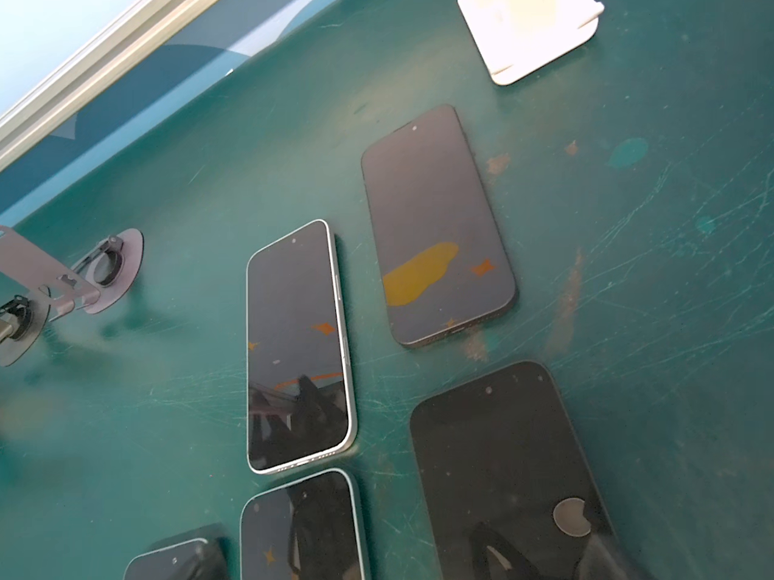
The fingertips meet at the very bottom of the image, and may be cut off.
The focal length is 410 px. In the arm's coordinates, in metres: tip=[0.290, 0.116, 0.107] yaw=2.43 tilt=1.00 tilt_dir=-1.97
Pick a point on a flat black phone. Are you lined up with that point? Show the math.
Flat black phone: at (505, 486)
Where the gripper would land if lowered vertically: (487, 554)
Offset right in the image ≈ 0.011 m
Offset up in the image ≈ 0.024 m
Image right, in the arm's axes = (cos(yaw), sin(yaw)) = (cos(2.43), sin(2.43)) = (-0.757, 0.653)
Image up, in the arm's axes = (-sin(yaw), cos(yaw)) = (-0.653, -0.757)
Move = offset right × image right + offset up × image up = 0.011 × (-0.757, 0.653) + 0.024 × (-0.653, -0.757) = (-0.024, -0.011) m
Goal = tip + move = (0.290, 0.116) + (-0.024, -0.011) = (0.266, 0.105) m
Distance to move = √((-0.024)² + (-0.011)²) = 0.026 m
Lined up (within 0.02 m)? 0.026 ≥ 0.02, so no
